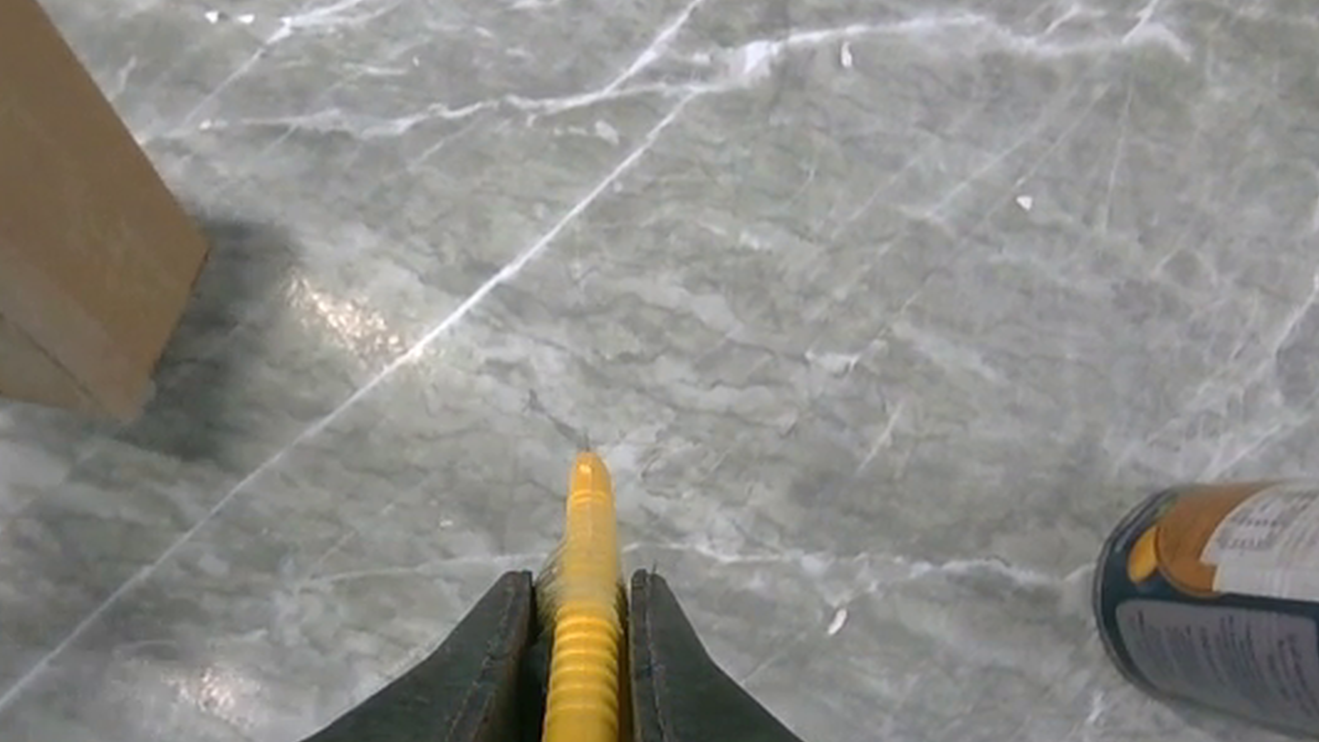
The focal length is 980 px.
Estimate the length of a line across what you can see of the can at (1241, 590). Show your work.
Physical size ≈ 6.7 cm
Edge pixels: (1241, 483), (1241, 720)
Size in pixels = 720 - 483 = 237 px
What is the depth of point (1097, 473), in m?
0.321
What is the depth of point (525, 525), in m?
0.310
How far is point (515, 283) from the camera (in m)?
0.313
